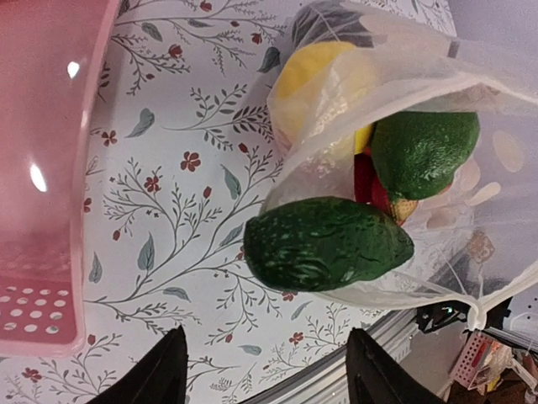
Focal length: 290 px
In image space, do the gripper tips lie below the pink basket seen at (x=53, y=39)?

Yes.

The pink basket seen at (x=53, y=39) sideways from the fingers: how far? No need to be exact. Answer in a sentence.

To line the gripper up with the pink basket seen at (x=53, y=39), it needs to move 16cm left.

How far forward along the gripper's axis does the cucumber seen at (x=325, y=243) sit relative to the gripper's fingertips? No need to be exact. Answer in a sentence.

Only counting the approach direction, the cucumber seen at (x=325, y=243) is forward of the fingertip plane by 2cm.

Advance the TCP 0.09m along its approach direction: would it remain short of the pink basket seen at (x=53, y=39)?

Yes

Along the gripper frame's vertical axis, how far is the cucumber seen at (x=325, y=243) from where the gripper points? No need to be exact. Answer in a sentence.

The up/down offset of the cucumber seen at (x=325, y=243) from the tool axis, in the tool frame, is 3cm up.

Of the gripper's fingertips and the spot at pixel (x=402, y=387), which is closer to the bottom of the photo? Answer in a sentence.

The spot at pixel (x=402, y=387) is nearer the bottom of the photo than the gripper's fingertips.

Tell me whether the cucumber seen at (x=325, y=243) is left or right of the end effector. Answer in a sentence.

With the gripper as reference, the cucumber seen at (x=325, y=243) sits to the right.

